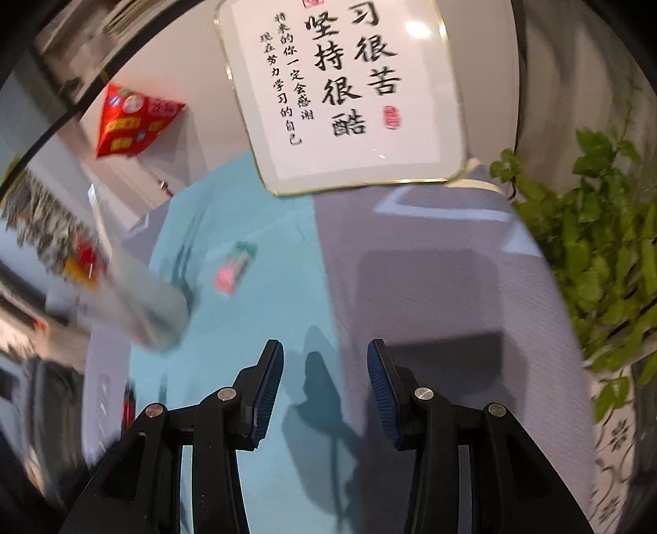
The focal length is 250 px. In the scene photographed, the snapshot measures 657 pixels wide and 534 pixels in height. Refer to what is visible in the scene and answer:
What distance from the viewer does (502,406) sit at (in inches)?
2.48

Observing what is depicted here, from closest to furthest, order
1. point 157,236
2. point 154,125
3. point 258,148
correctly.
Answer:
point 258,148 → point 157,236 → point 154,125

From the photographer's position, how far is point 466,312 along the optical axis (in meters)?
0.134

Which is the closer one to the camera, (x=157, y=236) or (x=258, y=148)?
(x=258, y=148)

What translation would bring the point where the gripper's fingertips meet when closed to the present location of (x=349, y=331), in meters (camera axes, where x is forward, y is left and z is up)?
(0.026, -0.013, 0.005)

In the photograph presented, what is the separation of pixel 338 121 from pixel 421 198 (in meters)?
0.092

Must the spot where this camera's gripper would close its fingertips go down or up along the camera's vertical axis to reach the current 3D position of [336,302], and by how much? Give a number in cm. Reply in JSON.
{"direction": "up", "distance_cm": 2.2}

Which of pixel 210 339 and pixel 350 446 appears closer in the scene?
pixel 350 446

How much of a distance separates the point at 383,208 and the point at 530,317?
0.442 ft

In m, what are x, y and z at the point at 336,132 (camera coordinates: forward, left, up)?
(0.184, -0.008, 0.123)

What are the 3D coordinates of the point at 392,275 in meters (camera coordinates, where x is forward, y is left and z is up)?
(0.162, -0.043, 0.003)

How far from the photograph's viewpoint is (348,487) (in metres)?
0.107

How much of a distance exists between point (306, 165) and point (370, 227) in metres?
0.085

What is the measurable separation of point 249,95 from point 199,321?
21.3cm

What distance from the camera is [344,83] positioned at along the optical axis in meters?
0.155

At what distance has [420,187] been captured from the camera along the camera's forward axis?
0.618 ft

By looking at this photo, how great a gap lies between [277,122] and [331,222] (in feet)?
0.347

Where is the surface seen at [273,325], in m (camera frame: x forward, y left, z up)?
(0.176, 0.038, -0.032)

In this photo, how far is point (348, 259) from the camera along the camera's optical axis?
180mm

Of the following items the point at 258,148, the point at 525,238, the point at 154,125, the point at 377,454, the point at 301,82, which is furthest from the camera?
the point at 154,125

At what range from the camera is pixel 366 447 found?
0.384 feet

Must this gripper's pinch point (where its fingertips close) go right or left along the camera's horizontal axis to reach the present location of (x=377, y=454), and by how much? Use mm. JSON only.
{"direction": "right", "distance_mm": 27}

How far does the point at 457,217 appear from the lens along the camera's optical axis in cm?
16.4

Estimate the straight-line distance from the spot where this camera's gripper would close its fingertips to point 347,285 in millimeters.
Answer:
55

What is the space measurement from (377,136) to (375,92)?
0.038 meters

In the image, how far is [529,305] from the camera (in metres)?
0.118

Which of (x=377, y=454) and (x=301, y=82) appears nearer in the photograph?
(x=377, y=454)
